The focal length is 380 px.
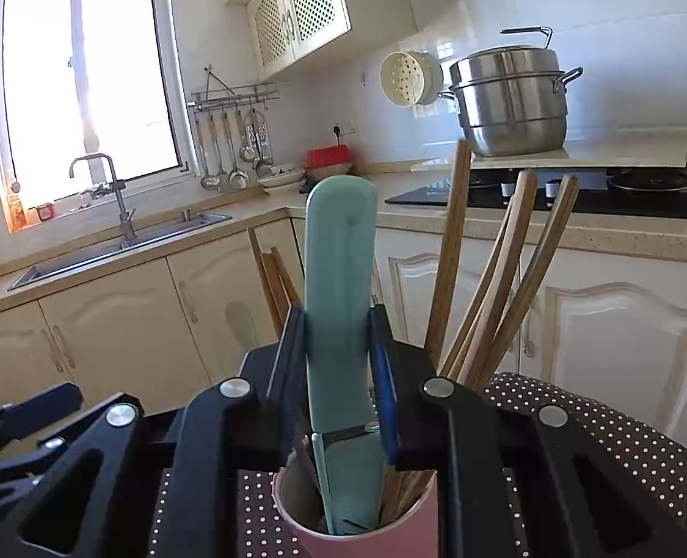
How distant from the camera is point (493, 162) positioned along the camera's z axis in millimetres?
697

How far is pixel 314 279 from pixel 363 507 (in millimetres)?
104

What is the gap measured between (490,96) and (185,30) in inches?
55.95

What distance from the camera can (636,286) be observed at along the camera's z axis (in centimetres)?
42.6

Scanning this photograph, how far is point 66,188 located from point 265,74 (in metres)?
1.055

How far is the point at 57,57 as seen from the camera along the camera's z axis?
109.5 cm

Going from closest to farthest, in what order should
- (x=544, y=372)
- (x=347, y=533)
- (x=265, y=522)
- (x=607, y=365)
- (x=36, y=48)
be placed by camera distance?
(x=347, y=533)
(x=265, y=522)
(x=607, y=365)
(x=544, y=372)
(x=36, y=48)

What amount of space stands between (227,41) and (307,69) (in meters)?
0.432

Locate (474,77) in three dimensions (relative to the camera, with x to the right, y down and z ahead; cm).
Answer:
(29.4, -43.1, 70.6)

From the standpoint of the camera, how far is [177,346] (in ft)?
3.511

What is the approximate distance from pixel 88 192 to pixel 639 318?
1.710m

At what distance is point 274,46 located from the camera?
1.386m

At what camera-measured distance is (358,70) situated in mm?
1470

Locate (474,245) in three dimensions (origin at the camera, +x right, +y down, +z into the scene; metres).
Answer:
(0.239, -0.056, 0.660)

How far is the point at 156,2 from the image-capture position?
1268 mm

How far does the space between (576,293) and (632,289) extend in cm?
10.1

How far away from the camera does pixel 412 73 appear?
1.203m

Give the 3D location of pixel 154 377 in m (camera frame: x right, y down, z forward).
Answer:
(-0.577, 0.325, 1.042)

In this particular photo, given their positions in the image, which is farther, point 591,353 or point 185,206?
point 185,206

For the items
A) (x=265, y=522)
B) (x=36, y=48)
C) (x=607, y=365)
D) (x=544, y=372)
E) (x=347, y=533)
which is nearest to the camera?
(x=347, y=533)

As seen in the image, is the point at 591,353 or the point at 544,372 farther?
the point at 544,372

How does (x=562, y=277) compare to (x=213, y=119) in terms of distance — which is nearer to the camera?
(x=562, y=277)

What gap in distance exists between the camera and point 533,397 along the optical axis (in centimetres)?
31.8
